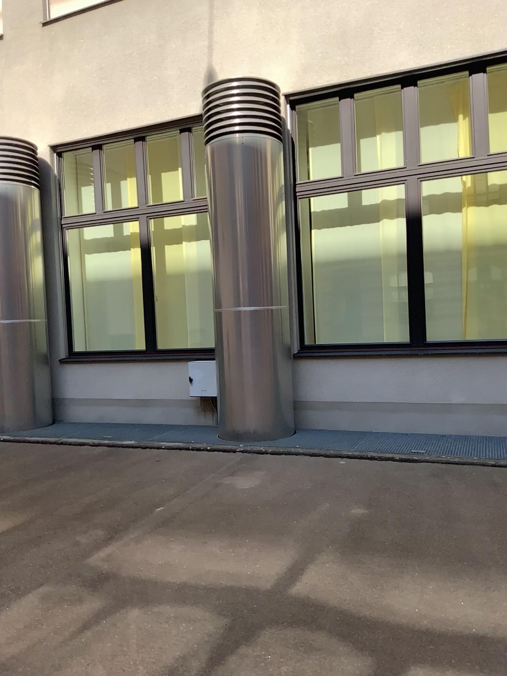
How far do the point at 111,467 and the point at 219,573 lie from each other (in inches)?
89.7

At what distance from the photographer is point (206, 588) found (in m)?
2.74

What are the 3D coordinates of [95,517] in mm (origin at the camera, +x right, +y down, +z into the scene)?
(-1066, 1214, 3758)

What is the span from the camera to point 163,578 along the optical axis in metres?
2.87

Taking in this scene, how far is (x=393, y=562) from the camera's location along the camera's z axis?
2.91 m

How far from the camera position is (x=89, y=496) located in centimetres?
418

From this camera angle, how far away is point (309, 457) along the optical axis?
16.1 ft

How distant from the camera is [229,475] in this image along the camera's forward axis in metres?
4.52

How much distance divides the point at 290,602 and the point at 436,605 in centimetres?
65

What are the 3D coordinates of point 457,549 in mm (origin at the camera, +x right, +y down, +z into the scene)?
(1087, 1146, 3021)

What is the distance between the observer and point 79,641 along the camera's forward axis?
235 cm

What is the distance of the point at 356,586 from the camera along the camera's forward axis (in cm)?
269

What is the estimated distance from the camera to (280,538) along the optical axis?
3273 mm

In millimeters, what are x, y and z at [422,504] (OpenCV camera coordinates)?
(1094, 1097, 3662)
